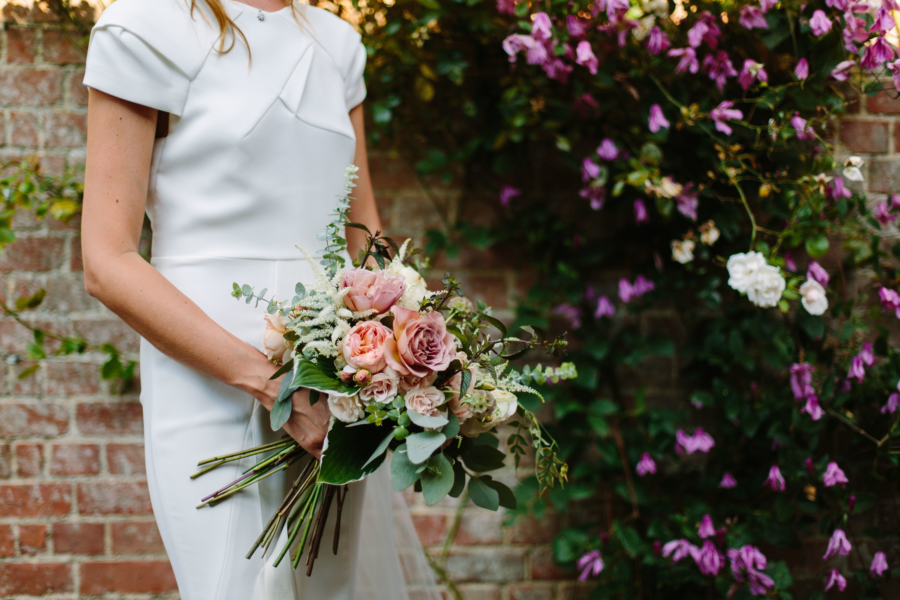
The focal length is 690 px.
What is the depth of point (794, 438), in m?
1.367
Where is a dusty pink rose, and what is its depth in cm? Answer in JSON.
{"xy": [418, 343], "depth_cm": 78.5}
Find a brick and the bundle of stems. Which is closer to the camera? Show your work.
Brick: pixel (127, 577), depth ≈ 147.5 cm
Bundle of stems: pixel (293, 505), depth ≈ 91.7 cm
Comparison: 91.7 < 147.5
Answer: bundle of stems
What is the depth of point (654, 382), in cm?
152.0
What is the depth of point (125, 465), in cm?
146.1
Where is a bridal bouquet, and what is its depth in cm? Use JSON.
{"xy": [391, 389], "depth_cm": 79.6}
